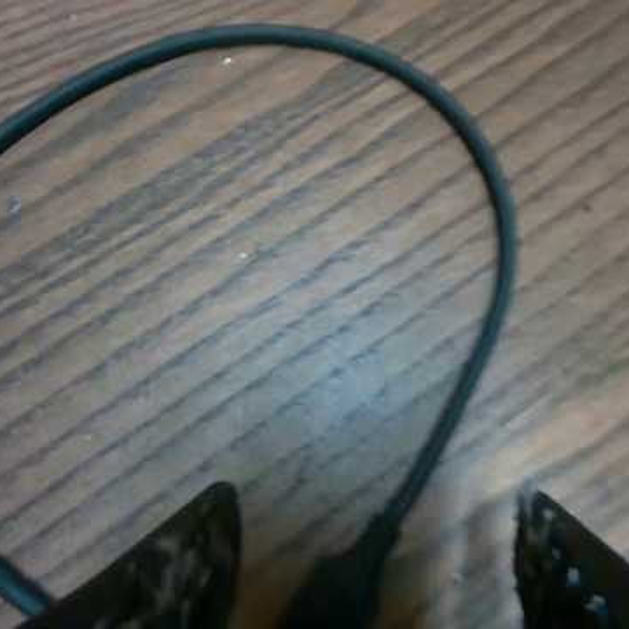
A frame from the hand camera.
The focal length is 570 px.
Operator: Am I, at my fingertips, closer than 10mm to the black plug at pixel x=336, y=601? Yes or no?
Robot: no
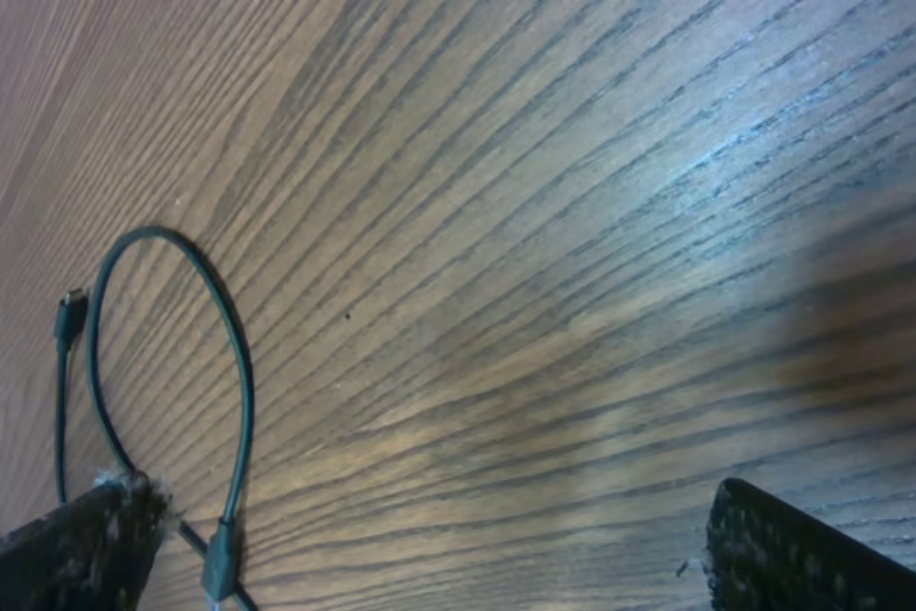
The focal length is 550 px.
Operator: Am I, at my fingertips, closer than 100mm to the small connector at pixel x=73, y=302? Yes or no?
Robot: no
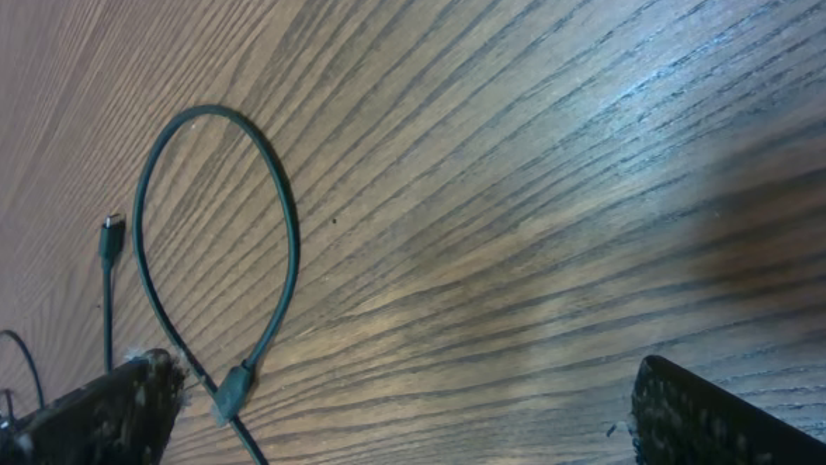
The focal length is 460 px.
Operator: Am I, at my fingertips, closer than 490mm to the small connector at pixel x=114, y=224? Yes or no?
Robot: yes
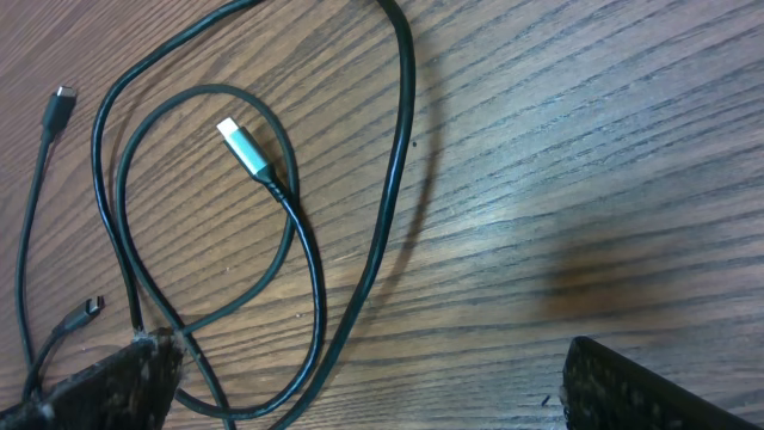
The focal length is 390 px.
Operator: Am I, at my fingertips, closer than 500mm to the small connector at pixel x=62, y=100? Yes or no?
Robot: yes
